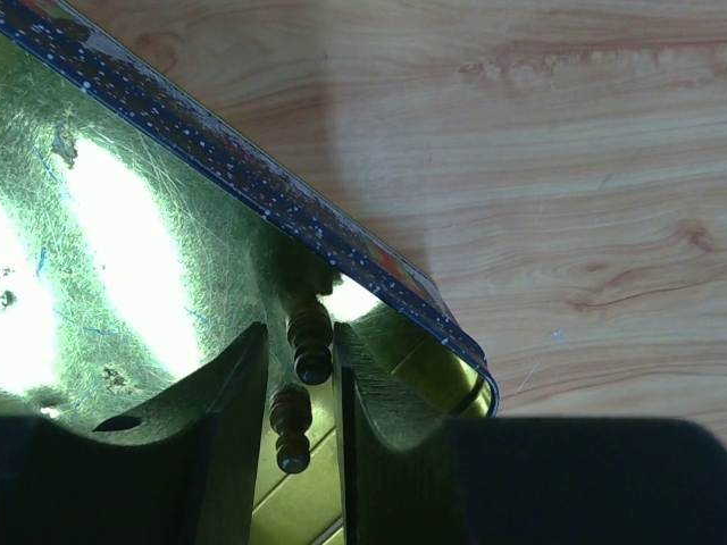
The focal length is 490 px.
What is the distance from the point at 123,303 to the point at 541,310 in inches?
5.79

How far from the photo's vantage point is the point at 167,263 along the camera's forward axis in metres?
0.151

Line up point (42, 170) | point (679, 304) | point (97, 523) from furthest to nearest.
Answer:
point (679, 304), point (42, 170), point (97, 523)

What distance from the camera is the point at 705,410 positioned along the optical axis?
0.220 metres

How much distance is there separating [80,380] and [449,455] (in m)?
0.169

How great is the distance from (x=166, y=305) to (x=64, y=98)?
0.069m

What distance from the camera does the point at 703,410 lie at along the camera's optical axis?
0.219 metres

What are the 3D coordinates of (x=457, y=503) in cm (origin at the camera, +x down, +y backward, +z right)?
(1.5, -3.2, 0.6)

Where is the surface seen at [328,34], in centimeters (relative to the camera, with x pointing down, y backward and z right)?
(-6.6, -13.5, -1.0)

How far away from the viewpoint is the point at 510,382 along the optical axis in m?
0.197

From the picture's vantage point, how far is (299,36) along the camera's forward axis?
0.134m

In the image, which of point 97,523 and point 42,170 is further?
point 42,170

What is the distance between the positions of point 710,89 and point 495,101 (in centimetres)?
6.8

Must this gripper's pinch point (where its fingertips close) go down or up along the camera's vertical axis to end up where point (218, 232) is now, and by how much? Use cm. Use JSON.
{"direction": "up", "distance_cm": 3.1}

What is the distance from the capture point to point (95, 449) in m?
0.040

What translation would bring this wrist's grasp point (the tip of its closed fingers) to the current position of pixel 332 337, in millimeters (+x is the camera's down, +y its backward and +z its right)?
(2, -5, 10)

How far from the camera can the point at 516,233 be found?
0.170 m

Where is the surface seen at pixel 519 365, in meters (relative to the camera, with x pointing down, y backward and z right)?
(0.036, -0.194, 0.059)

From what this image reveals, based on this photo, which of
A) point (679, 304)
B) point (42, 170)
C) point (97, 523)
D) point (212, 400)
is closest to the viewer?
point (97, 523)

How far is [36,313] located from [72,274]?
20 mm

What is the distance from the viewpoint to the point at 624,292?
188 millimetres

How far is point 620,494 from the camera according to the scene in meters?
0.032

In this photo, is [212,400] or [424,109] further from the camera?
[424,109]

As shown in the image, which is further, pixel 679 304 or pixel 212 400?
pixel 679 304

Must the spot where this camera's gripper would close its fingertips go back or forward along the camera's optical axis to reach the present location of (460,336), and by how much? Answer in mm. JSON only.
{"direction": "back", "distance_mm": 21}

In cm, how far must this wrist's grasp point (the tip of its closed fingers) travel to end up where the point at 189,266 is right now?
4.2

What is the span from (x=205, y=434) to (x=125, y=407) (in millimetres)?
123
